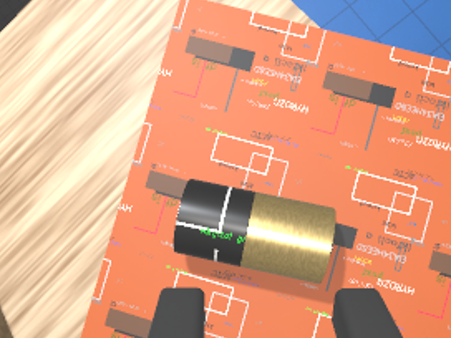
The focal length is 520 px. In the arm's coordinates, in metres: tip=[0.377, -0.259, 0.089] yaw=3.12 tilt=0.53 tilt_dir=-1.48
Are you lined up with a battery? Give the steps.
Battery: at (254, 231)
Going straight down, the gripper lands at: (264, 272)
Gap right in the picture ≈ -0.003 m
Gap up in the picture ≈ 0.015 m
Picture right, in the arm's axes = (cos(yaw), sin(yaw)) = (cos(3.12), sin(3.12)) = (-1.000, 0.022)
Picture up, in the arm's axes = (-sin(yaw), cos(yaw)) = (-0.022, -1.000)
Move = gap right · picture right + gap up · picture up = -0.003 · (-1.000, 0.022) + 0.015 · (-0.022, -1.000) = (0.003, -0.015) m
Goal = tip + move = (0.377, -0.259) + (0.003, -0.015) = (0.380, -0.274) m
Length of the move = √(0.003² + (-0.015)²) = 0.015 m
Lined up (within 0.02 m)? 0.015 < 0.02, so yes
